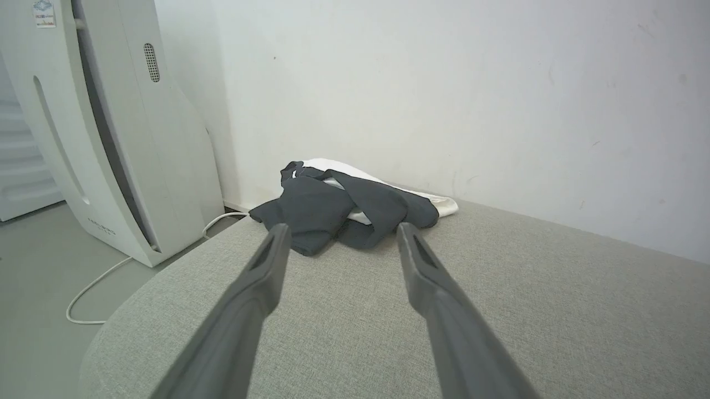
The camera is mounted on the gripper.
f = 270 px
Query: Distance, the garment seen at (339, 214) to the spot at pixel (574, 367)?
Result: 10.2 in
Query: Please report the distance between the lens and the spot at pixel (574, 367).
Result: 8.2 in
Query: Estimate depth: the spot at pixel (564, 212).
Result: 22.9 in
Query: The garment seen at (339, 214) vs the spot at pixel (59, 249), which is nearer the lens?
Result: the garment seen at (339, 214)
Query: How far is the spot at pixel (94, 242) from where the picture was taken?
Result: 35.9 in
Query: If I'm looking through this camera, how far away is the spot at pixel (499, 365)?
Result: 2.1 in
